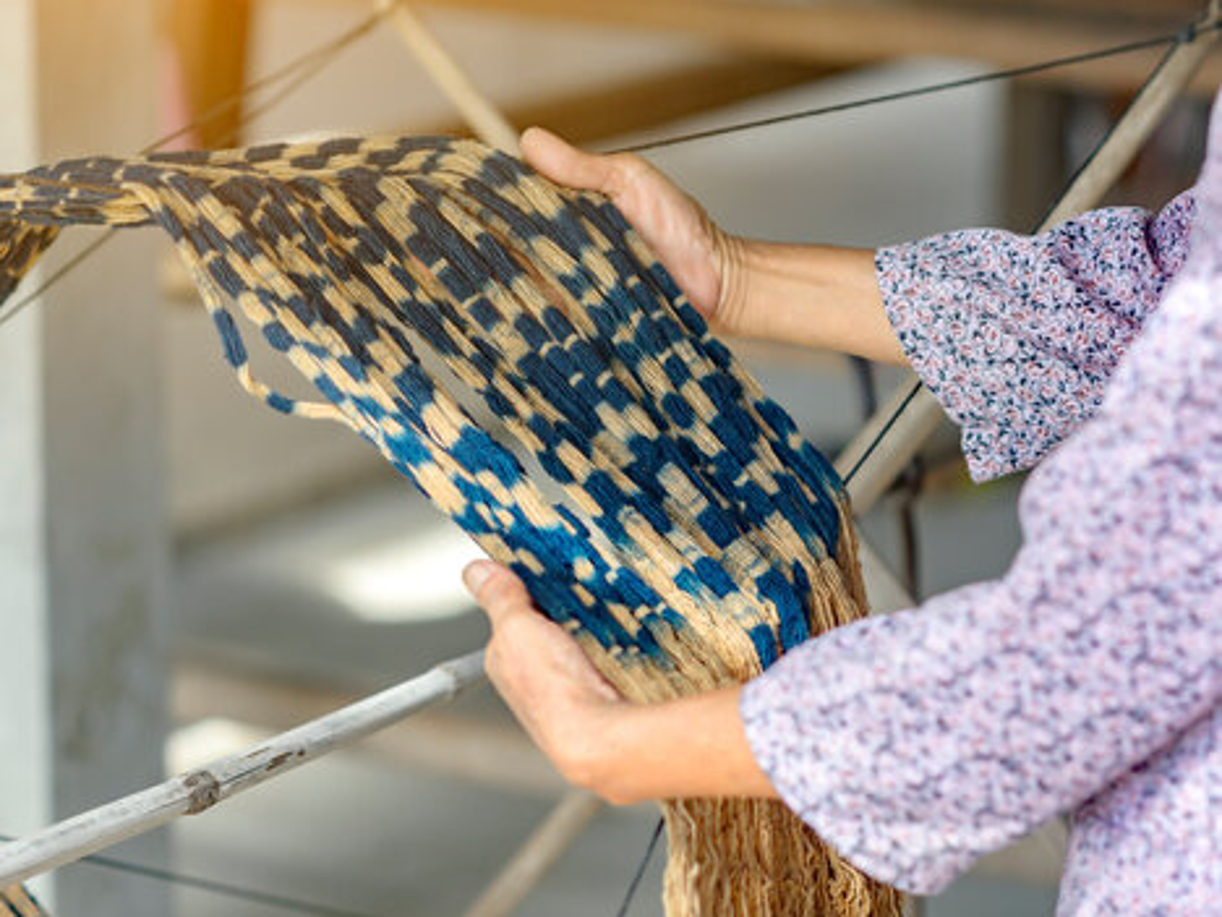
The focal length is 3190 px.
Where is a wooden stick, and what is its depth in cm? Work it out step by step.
Pixel: (1071, 205)
Opposite edges: (852, 492), (1218, 1)
Size in the image = √((1218 − 852)² + (492 − 1)²) = 612 px
Actual size ≈ 36.0 cm
Depth = focal length × actual size ÷ size in the image = 3190 × 36.0 ÷ 612 = 187.6 cm
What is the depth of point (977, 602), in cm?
126.1
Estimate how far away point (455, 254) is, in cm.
150.4
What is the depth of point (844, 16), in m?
2.649
